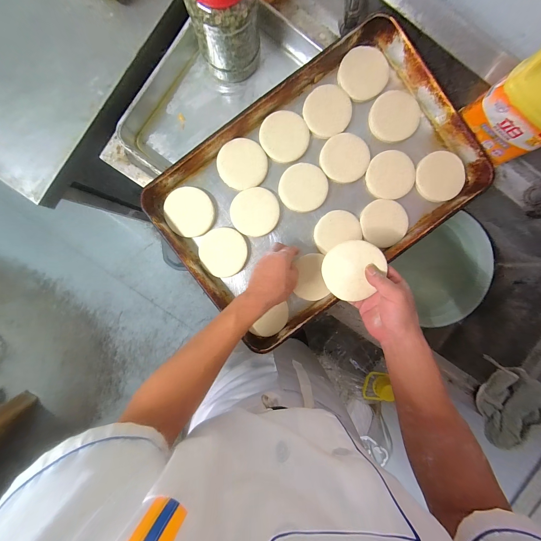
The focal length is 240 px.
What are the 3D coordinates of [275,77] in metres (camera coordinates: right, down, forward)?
(0.013, -0.447, 0.562)

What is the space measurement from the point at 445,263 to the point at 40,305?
193.1 cm

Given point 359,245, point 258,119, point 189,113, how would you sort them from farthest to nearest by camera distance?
point 189,113 → point 258,119 → point 359,245

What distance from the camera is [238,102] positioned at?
1.874ft

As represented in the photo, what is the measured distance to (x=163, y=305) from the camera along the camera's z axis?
1340mm

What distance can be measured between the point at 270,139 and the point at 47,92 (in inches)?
19.93

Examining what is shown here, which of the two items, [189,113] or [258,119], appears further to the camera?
[189,113]

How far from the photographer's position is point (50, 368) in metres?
1.320

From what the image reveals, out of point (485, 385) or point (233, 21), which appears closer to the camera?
point (233, 21)

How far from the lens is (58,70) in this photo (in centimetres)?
53.4

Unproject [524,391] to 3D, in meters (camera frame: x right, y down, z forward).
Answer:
(0.637, 0.303, 0.599)

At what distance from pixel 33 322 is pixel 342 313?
1695 mm

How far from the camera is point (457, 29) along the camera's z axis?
0.471 m

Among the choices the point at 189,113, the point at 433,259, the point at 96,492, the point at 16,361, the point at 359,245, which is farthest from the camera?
the point at 16,361

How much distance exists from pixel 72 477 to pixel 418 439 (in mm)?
413

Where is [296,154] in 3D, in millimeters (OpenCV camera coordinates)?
(56, -246, 514)

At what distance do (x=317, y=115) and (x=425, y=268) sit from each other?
58.8 centimetres

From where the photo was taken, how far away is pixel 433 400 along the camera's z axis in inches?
13.18

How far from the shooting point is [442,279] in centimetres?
76.7

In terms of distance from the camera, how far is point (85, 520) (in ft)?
0.575

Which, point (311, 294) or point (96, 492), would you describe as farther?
point (311, 294)

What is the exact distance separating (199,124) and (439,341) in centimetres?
100.1

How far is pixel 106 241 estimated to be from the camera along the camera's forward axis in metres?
1.327
